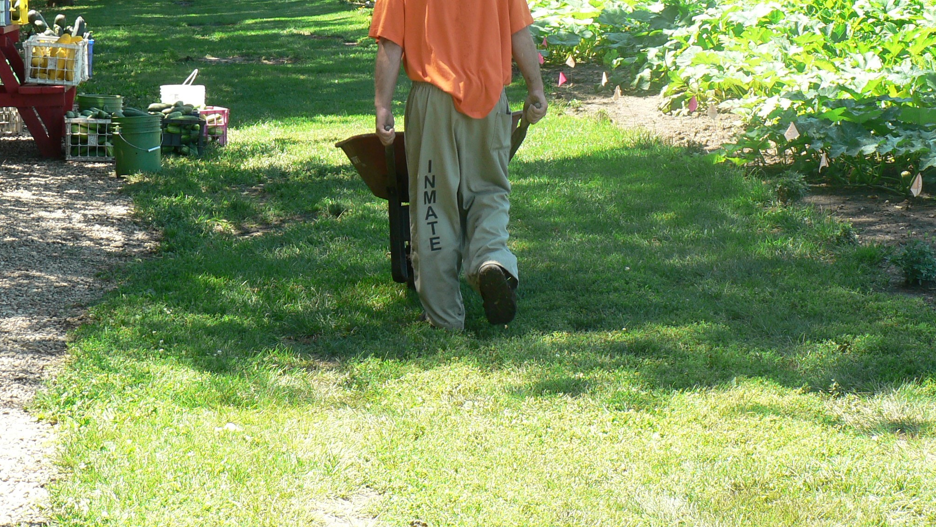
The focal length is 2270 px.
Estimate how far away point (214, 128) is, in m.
19.95
